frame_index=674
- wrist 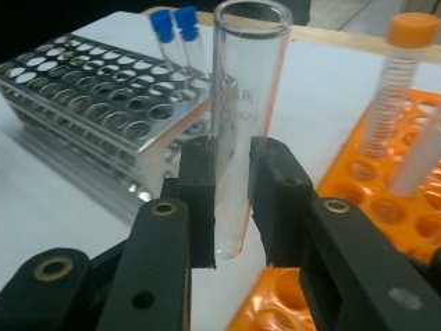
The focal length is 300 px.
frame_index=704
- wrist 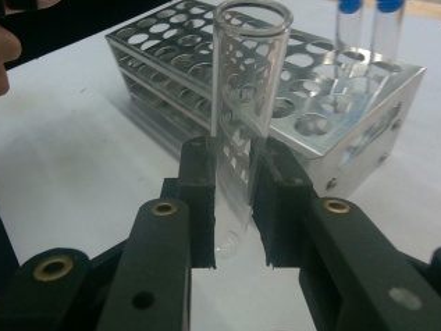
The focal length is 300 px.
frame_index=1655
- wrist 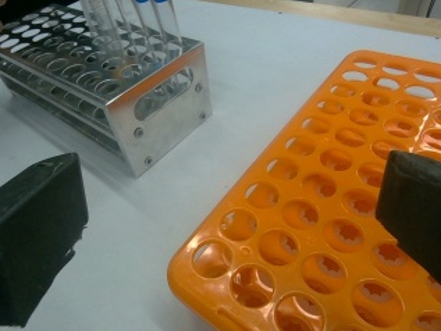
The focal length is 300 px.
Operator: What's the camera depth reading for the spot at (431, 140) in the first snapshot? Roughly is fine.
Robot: Approximately 15cm
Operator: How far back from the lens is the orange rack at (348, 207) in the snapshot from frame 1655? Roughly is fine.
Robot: Approximately 16cm
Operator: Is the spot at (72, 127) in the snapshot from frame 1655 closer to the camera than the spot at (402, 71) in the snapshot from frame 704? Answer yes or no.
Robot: No
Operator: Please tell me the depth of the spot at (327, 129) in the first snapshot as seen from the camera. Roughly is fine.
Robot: Approximately 30cm
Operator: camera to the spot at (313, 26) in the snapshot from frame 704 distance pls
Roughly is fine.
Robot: Approximately 40cm
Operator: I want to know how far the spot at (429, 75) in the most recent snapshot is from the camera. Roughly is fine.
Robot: Approximately 23cm
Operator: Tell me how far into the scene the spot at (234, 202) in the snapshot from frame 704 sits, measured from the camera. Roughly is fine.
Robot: Approximately 9cm
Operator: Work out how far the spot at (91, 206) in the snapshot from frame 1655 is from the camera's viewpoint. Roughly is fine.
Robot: Approximately 23cm
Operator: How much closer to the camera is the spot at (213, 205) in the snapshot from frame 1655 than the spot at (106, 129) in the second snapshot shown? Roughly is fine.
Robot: 8cm
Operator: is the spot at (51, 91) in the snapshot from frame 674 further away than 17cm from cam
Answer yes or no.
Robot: Yes
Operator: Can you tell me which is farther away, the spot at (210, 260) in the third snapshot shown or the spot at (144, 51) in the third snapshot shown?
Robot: The spot at (144, 51) in the third snapshot shown
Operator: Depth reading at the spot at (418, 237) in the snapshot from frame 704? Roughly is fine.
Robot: Approximately 19cm
